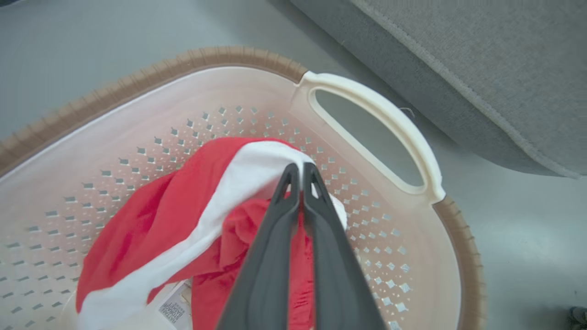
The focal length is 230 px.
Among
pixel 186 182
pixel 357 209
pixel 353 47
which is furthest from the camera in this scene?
pixel 353 47

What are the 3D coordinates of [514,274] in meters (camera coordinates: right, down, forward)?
(0.305, 0.159, 0.289)

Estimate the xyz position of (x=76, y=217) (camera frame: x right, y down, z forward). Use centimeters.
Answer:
(-14.9, 4.0, 14.7)

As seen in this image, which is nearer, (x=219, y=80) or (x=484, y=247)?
(x=219, y=80)

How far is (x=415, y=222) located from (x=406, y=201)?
15 millimetres

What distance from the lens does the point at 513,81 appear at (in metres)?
0.182

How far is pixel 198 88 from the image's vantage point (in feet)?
0.503

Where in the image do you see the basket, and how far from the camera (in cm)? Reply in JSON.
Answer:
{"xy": [220, 55], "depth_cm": 14.2}

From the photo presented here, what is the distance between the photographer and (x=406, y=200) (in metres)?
0.149

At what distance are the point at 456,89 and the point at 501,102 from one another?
40mm

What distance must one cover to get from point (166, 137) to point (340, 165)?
0.133m

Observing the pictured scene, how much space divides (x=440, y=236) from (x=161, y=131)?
0.642 feet

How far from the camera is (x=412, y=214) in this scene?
0.147 metres

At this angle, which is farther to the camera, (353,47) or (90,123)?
(353,47)

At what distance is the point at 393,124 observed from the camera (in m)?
0.125

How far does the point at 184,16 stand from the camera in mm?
296

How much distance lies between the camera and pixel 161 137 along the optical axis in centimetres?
16.1

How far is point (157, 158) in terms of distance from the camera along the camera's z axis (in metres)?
0.170
